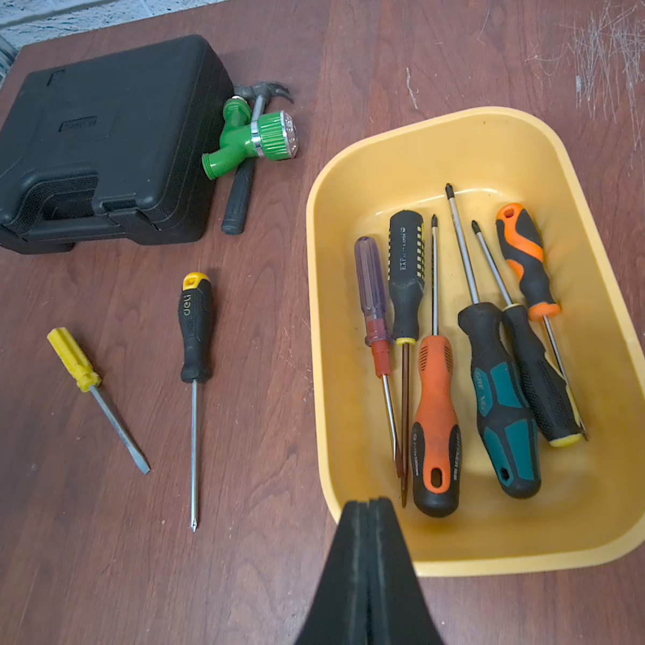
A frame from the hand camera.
Prompt: Planning a pinch grasp: is the storage box at column 596, row 509 narrower than the 100 mm finger gap? (Y/N)
Response: N

Prompt: Tell me the actual length of the storage box at column 596, row 509. A rough figure will do.
Response: 243 mm

Prompt: I'd like to know the distance between the storage box at column 596, row 509 and the orange-and-black handle at column 517, row 229. A rough figure will do.
Response: 161 mm

